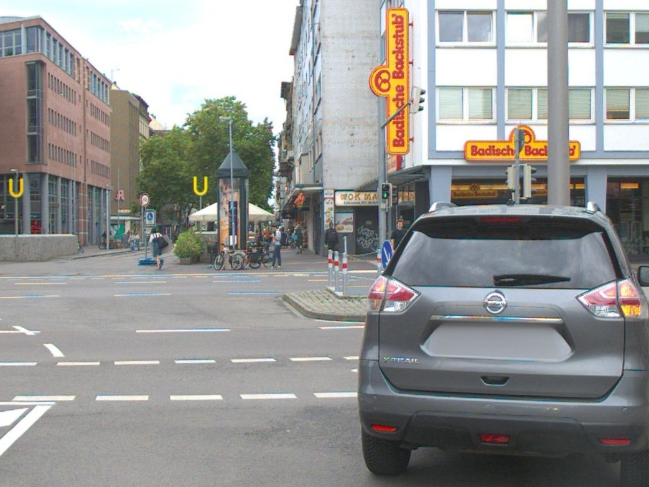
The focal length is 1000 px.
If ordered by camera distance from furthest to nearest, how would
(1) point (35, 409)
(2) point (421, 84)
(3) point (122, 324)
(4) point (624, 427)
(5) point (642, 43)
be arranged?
(5) point (642, 43)
(2) point (421, 84)
(3) point (122, 324)
(1) point (35, 409)
(4) point (624, 427)

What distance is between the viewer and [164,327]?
16910 millimetres

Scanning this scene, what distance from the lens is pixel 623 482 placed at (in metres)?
5.29

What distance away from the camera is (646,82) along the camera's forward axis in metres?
39.1

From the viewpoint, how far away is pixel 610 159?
39006mm

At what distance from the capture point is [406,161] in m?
43.0

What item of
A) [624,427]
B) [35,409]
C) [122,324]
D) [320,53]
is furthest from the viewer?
[320,53]

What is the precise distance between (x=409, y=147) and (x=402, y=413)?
117 feet

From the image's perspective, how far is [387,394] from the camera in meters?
5.56

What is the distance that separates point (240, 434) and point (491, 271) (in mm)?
2241

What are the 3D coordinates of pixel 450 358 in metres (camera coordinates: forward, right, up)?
(5.46, 0.68, -0.60)

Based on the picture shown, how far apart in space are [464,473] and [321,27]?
48.0 m

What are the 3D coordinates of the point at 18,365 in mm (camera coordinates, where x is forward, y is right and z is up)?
(11606, -3523, -1333)

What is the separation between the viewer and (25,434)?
25.0 feet

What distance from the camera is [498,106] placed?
3873 cm

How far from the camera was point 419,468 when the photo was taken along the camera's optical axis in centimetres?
660

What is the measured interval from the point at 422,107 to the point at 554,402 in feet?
111

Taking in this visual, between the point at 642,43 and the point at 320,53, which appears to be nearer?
the point at 642,43

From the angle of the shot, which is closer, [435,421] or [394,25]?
[435,421]

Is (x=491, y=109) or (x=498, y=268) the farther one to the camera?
(x=491, y=109)

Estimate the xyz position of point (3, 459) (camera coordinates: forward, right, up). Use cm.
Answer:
(689, -219, -140)

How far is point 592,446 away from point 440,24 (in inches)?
1376

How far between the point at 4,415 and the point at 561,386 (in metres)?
5.08
